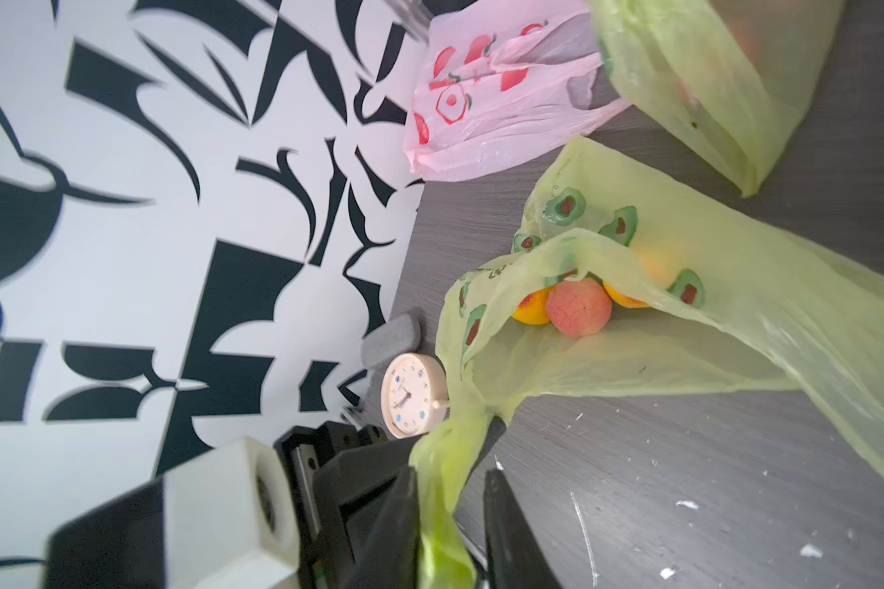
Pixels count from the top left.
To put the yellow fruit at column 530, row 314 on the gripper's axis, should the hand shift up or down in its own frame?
down
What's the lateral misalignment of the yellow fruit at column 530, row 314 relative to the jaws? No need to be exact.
right: 7 centimeters
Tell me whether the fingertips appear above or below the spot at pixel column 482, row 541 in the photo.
above
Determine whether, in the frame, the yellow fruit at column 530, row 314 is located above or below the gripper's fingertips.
above
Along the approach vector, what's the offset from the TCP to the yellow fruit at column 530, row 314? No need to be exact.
26 centimeters
